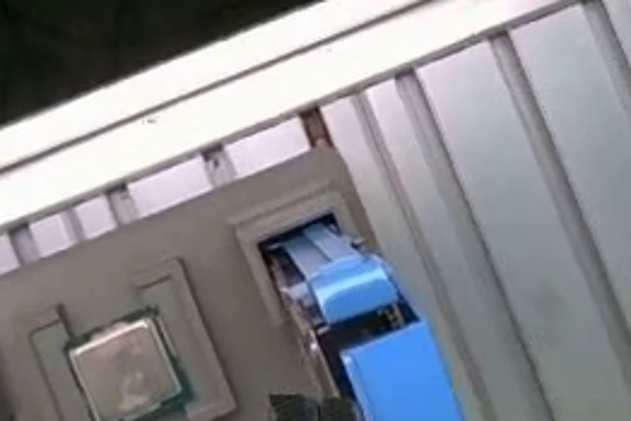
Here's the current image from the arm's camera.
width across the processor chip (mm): 33
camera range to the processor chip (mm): 339
